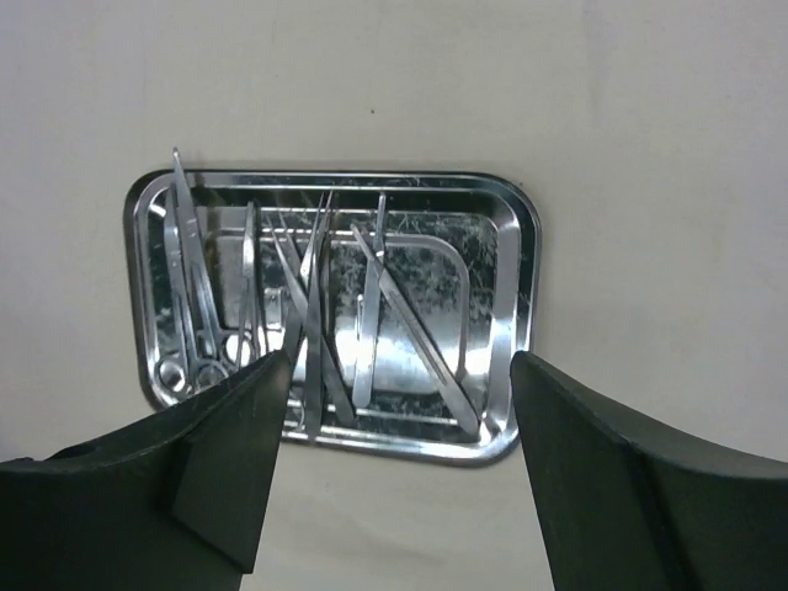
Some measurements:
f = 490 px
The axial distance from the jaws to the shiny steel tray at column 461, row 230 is 11.2 cm.
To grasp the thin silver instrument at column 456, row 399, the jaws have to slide right.
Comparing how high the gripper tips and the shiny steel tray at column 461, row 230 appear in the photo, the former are lower.
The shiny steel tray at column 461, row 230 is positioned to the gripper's right.
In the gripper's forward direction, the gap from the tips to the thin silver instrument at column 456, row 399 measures 5.3 cm.
